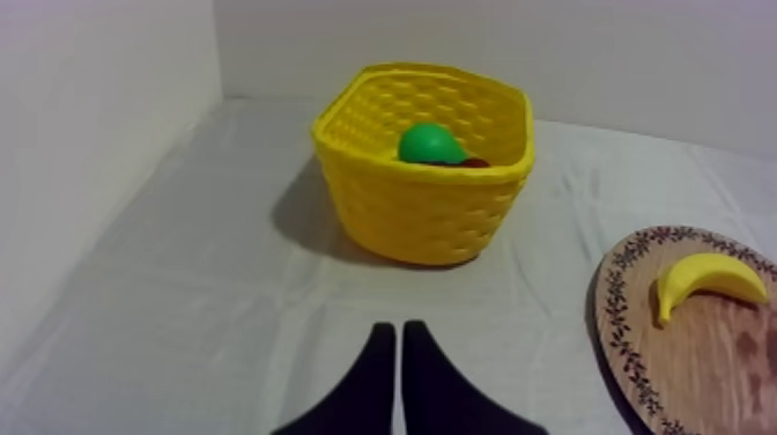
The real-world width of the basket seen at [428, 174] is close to 17 centimeters.
